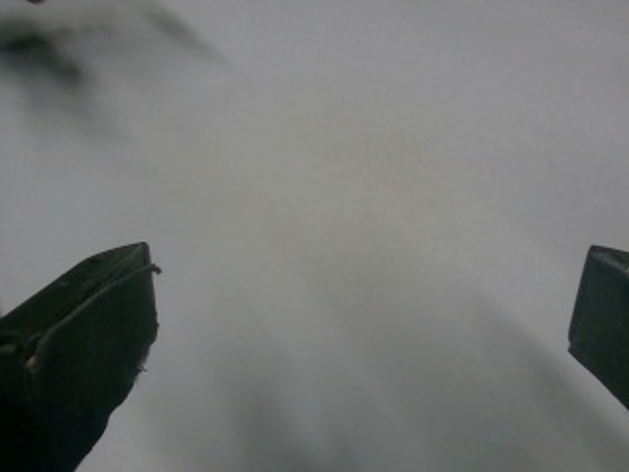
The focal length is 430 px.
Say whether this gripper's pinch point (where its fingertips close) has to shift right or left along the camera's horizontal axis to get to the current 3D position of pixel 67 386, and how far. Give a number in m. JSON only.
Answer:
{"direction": "left", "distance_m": 0.045}

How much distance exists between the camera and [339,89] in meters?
0.274

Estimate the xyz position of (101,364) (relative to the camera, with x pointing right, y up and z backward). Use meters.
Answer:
(-0.034, -0.021, -0.069)

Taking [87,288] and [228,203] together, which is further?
[228,203]

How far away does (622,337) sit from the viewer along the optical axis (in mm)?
74

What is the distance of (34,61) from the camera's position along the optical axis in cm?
31.2

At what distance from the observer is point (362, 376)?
15.4 centimetres

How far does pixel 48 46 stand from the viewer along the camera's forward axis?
0.326m

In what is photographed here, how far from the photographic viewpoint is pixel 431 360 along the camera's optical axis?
156mm

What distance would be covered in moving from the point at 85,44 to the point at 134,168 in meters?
0.164

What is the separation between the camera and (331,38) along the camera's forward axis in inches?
12.56

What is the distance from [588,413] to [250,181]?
6.78 inches

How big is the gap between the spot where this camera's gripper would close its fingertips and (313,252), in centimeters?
7.9

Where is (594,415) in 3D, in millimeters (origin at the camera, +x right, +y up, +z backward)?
(94, -60, -141)

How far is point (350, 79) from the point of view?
28.1 centimetres

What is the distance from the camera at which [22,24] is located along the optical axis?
13.89 inches

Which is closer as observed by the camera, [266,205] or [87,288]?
[87,288]

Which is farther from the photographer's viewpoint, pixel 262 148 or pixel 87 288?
pixel 262 148

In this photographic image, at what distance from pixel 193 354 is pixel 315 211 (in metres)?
0.086

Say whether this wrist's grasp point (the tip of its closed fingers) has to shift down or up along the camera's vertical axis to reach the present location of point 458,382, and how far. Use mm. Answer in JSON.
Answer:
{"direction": "down", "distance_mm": 46}

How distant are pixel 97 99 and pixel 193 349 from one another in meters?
0.198

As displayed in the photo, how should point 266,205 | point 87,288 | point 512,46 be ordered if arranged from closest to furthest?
point 87,288, point 266,205, point 512,46

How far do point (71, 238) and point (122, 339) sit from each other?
5.93 inches

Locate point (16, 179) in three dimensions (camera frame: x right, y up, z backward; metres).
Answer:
(-0.160, 0.030, -0.229)

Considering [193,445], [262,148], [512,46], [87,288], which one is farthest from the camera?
[512,46]

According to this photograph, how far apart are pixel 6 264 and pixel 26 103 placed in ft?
0.457

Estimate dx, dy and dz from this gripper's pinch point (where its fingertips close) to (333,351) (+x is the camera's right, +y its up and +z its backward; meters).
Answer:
(-0.003, -0.037, -0.048)
